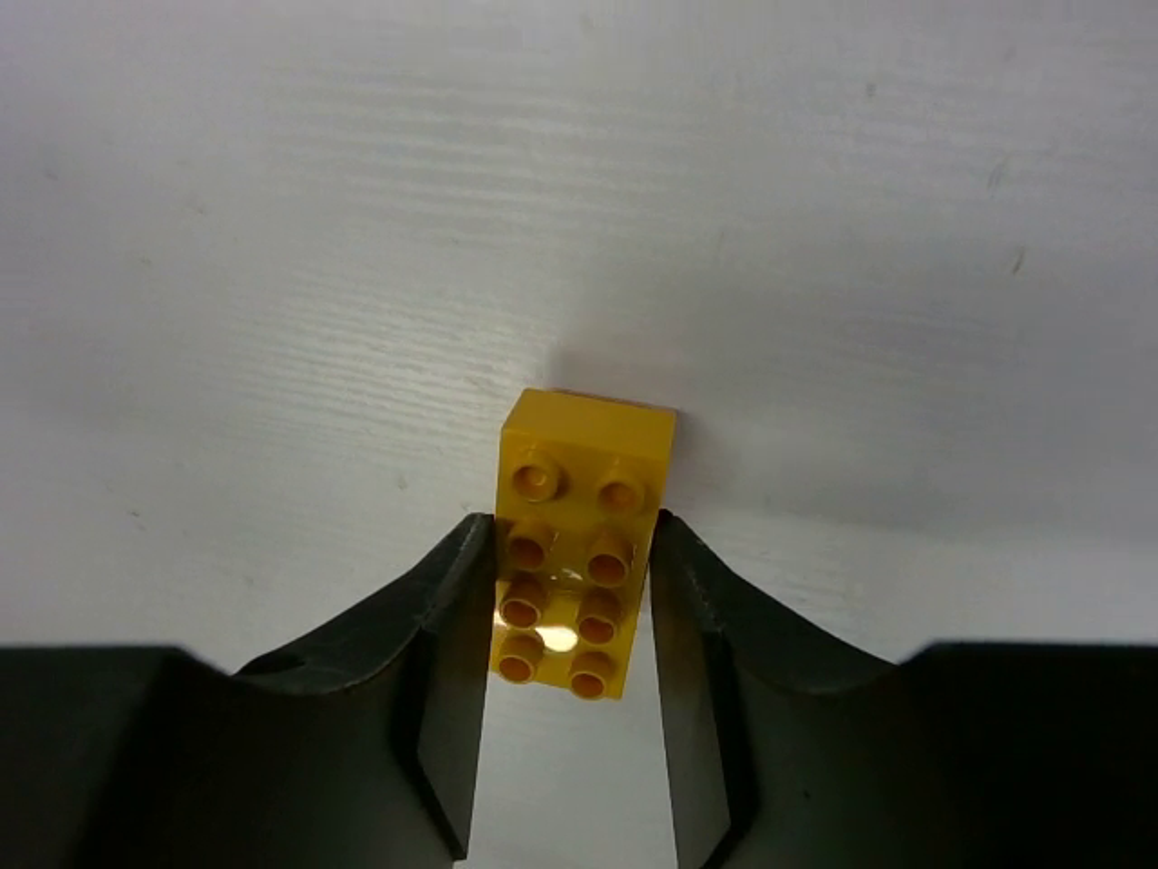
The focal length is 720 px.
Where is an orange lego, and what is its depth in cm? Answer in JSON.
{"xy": [585, 460], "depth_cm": 13.1}
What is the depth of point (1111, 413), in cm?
14.1
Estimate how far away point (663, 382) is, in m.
0.153
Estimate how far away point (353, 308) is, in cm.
15.7
